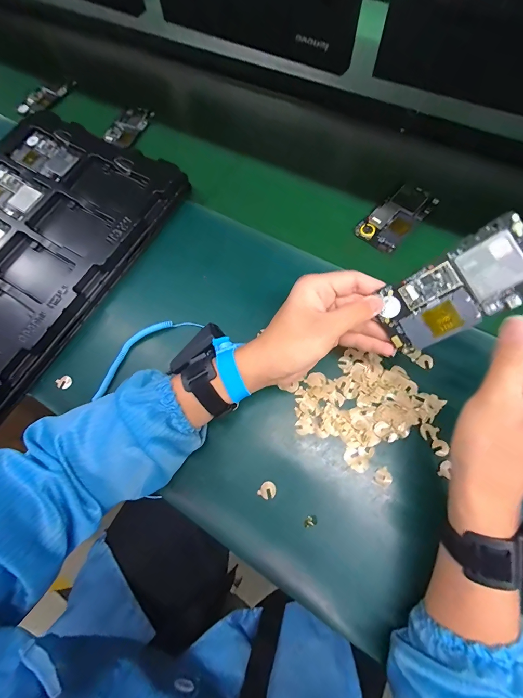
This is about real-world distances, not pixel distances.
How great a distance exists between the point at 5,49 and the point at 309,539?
1.068 meters

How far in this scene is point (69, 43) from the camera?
682mm

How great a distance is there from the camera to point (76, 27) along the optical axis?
66.1 centimetres

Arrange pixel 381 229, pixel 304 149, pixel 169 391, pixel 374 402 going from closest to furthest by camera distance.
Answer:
pixel 169 391, pixel 374 402, pixel 381 229, pixel 304 149

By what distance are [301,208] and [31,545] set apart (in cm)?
61.0

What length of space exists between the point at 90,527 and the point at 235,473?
14.9cm

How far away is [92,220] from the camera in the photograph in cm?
45.6

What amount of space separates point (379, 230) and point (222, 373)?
31.9 centimetres

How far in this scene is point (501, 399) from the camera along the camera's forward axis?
229 millimetres

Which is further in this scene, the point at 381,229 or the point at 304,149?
the point at 304,149

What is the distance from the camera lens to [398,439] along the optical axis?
13.55 inches

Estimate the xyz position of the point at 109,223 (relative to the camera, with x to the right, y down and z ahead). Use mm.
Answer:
(-221, -182, 448)

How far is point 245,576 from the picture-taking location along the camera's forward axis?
0.939m

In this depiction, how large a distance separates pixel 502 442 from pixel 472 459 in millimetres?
25

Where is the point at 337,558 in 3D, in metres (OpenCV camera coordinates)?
(0.077, 0.213, 0.313)

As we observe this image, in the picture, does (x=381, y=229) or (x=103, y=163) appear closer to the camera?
(x=381, y=229)

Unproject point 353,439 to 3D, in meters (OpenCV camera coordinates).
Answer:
(0.103, 0.102, 0.347)

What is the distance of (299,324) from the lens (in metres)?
0.281

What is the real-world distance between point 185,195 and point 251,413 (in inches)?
13.80

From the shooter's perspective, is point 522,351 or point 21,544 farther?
point 21,544

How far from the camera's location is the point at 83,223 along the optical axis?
457 mm

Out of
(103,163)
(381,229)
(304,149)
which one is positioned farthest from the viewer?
(304,149)

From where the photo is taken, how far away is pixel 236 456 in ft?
1.156
